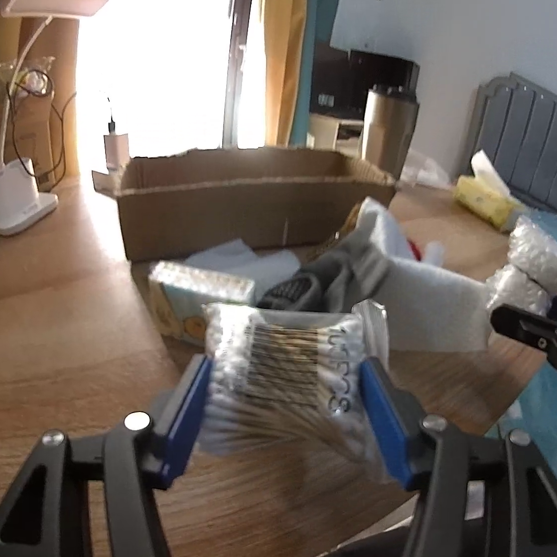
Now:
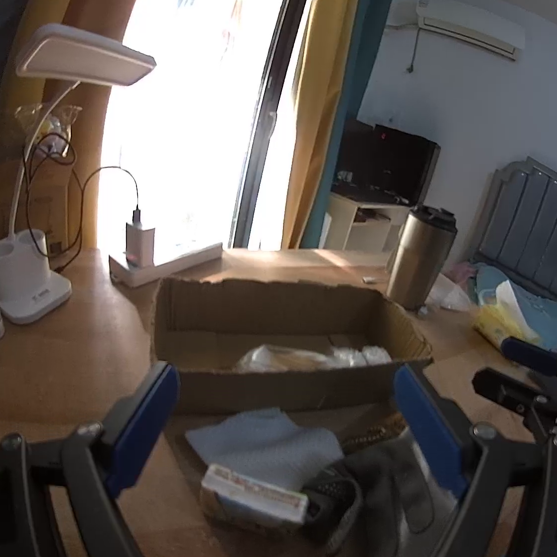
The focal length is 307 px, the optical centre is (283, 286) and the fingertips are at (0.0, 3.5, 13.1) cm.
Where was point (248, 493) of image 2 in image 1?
[192, 280]
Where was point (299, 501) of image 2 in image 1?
[245, 284]
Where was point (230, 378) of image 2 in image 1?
[184, 193]
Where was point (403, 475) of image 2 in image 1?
[359, 260]
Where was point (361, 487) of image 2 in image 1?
[319, 280]
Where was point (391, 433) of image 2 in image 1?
[347, 230]
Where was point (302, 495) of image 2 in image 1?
[250, 280]
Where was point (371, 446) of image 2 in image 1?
[329, 250]
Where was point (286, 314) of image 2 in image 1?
[252, 176]
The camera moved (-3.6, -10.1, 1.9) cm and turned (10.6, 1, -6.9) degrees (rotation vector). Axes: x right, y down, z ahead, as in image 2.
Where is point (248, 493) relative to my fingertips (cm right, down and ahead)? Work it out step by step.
Match in image 1: (192, 280)
Lens distortion: too large to triangulate
Estimated depth ≈ 15.0 cm
Right of the camera ≈ -2.1 cm
Down from the camera ≈ 12.3 cm
Offset = (right, down, depth) − fingertips = (-2.1, 12.3, 15.0) − (0.0, 3.5, 13.1) = (-2.1, 8.8, 1.9) cm
If I closed now, would that point be between the fingertips? no
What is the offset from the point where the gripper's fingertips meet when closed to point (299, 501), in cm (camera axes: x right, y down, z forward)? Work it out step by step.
Match in image 1: (245, 284)
Lens distortion: too large to triangulate
Estimated depth ≈ 15.1 cm
Right of the camera ≈ 0.9 cm
Down from the camera ≈ 12.9 cm
Offset = (right, down, depth) − fingertips = (0.9, 12.9, 15.1) − (0.0, 3.5, 13.1) = (0.9, 9.4, 2.0) cm
If I closed now, would that point be between the fingertips? no
